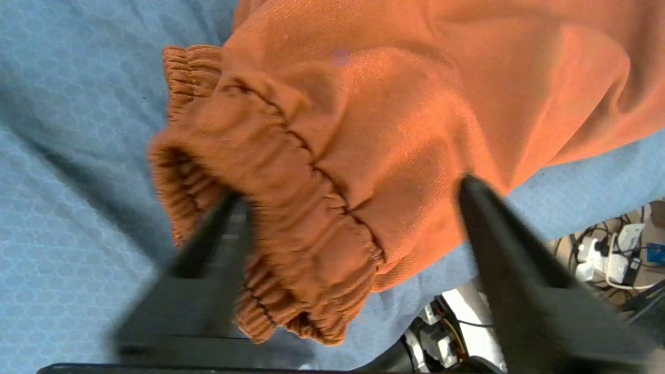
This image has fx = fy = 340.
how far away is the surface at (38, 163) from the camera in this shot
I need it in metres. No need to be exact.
The camera sees the surface at (38, 163) at a depth of 0.15 metres.
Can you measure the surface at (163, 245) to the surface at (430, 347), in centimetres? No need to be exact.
The surface at (430, 347) lies at a distance from the surface at (163, 245) of about 62 centimetres.
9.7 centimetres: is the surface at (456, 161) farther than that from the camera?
Yes
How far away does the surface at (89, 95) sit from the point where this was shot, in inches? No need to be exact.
The surface at (89, 95) appears at a camera distance of 6 inches.
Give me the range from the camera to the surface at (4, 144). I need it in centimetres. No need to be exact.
The distance from the camera to the surface at (4, 144) is 14 centimetres.
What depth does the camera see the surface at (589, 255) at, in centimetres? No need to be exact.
The surface at (589, 255) lies at roughly 100 centimetres from the camera.
